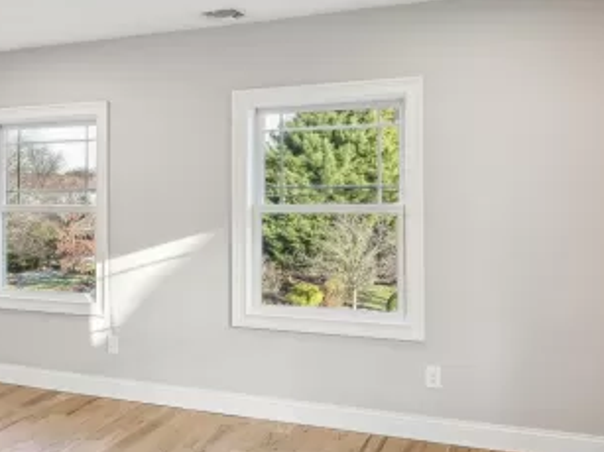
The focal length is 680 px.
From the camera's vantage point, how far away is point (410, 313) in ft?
12.7

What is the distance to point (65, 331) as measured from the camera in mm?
4669

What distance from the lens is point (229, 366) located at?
4.24 m

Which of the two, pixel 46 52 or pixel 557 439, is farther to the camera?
pixel 46 52

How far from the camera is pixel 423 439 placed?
3861 mm

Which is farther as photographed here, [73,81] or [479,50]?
[73,81]

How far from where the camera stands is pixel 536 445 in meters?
3.69

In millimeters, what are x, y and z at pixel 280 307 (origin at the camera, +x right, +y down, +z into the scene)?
(-150, 498, 4238)

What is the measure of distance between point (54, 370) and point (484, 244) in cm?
303

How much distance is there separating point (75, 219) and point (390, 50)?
2.51m

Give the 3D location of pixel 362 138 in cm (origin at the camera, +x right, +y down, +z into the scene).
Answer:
(34, -52, 406)

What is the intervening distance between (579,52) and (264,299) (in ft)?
7.34

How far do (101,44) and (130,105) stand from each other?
0.49m

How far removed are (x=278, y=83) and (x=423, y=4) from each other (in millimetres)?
935

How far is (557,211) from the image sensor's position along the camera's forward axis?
11.9 feet

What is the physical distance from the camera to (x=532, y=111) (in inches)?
143

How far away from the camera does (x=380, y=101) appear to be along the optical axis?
396cm

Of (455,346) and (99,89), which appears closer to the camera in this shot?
(455,346)

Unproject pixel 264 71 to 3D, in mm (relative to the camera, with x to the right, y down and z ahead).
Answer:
(-240, -945, 4101)

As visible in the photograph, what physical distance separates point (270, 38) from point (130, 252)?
166 centimetres

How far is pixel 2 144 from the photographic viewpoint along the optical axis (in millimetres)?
4969
